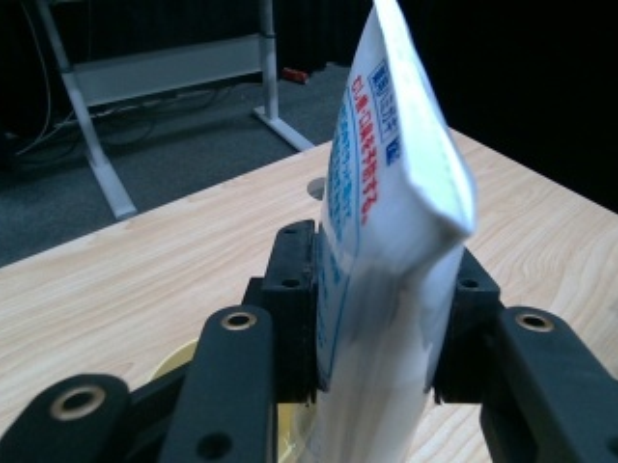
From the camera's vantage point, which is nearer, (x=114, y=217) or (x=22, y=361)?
(x=22, y=361)

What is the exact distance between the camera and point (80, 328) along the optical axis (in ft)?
1.184

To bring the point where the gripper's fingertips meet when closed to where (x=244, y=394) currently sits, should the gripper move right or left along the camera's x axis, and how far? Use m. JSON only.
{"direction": "left", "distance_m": 0.021}

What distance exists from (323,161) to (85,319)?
0.333 metres

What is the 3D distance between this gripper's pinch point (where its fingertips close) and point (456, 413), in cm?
25.8

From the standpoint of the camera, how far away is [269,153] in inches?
67.86

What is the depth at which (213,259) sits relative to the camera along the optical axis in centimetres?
42.4

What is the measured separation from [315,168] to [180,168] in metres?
1.206

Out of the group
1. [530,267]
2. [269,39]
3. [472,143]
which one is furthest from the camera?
[269,39]

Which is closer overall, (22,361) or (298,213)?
(22,361)

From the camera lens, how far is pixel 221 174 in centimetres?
160.9

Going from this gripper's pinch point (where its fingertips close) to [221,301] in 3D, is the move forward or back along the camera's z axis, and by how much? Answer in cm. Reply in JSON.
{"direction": "forward", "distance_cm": 27.2}

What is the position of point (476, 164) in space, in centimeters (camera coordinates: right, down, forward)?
(22.6, -9.0, 56.1)

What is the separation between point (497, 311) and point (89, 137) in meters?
1.668

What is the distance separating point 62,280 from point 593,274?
52.4 cm

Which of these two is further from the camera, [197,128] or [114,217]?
[197,128]

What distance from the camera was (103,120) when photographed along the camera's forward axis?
1877mm

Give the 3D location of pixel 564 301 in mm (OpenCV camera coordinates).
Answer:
(245, 68, 393)

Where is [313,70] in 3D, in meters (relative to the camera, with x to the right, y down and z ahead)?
(0.028, -0.921, 2.392)

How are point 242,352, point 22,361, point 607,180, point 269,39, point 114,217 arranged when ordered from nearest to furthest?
point 242,352 → point 22,361 → point 607,180 → point 114,217 → point 269,39

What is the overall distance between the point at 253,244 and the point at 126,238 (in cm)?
13.4

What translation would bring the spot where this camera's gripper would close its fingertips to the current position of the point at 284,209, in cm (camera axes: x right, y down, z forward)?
(-4.0, -3.3, 37.1)

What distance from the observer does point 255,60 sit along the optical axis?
173.6 cm

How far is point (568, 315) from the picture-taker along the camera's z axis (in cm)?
38.1

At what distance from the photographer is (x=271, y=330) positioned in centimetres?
7.1

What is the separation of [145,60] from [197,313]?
1.389m

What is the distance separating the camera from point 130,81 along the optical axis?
150.7 centimetres
